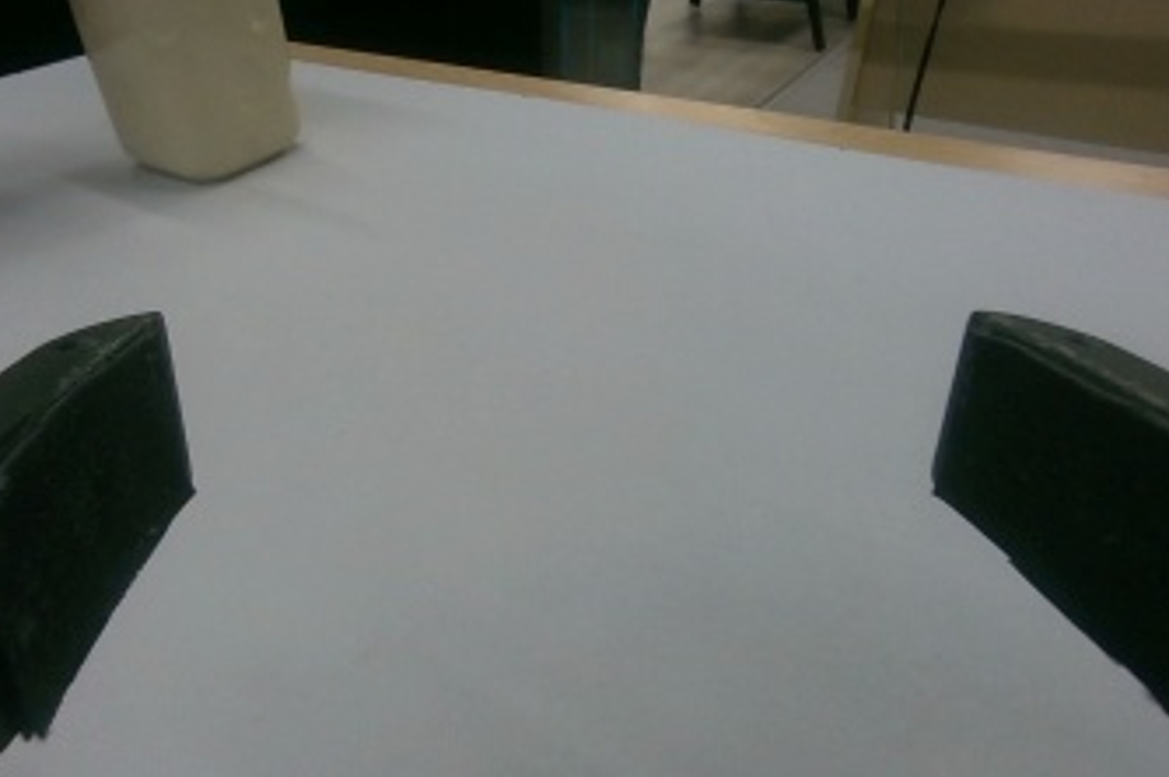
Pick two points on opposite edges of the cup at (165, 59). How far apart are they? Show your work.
True size ≈ 9.6 cm
Edges: (97, 75), (281, 34)
Size in the image = √((281 − 97)² + (75 − 34)²) = 189 px
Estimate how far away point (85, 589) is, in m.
0.071
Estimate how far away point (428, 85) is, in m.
0.532
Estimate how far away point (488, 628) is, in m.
0.179
